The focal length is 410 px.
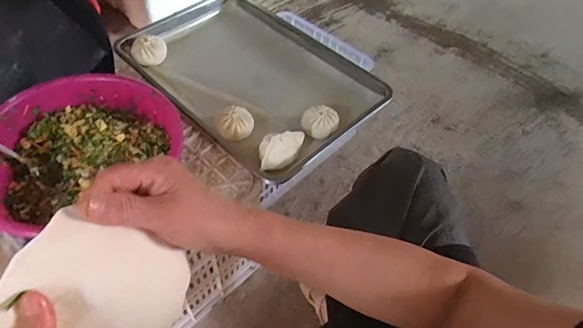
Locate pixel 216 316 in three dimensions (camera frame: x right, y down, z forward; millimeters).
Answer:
(-169, 342, 917)

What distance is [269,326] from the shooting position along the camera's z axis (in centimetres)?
92.6

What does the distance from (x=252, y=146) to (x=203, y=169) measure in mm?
154

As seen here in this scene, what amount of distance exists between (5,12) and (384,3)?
6.827ft

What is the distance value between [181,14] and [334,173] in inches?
26.29

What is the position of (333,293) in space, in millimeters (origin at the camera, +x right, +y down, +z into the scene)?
(39, 118, 373)

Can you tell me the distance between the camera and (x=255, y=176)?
0.782m

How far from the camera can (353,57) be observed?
1235mm

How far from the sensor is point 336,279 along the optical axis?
0.354 metres

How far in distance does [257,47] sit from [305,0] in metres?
1.169

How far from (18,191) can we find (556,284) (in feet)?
4.141

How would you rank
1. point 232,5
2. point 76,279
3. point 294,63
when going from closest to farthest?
point 76,279, point 294,63, point 232,5

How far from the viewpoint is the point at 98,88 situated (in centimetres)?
78.8

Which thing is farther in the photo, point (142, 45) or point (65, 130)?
point (142, 45)

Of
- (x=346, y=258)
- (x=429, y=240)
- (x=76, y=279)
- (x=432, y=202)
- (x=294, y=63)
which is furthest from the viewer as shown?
(x=294, y=63)

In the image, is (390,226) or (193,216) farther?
(390,226)

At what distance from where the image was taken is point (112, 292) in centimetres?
29.6

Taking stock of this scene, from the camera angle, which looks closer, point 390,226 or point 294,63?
point 390,226

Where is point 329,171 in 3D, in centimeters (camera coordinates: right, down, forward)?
(11.8, 2.4, 126.5)

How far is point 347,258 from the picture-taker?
0.347 m

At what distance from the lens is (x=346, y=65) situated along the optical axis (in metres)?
1.075

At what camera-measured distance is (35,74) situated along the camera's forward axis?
2.829ft

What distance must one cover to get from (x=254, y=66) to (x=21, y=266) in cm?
100.0
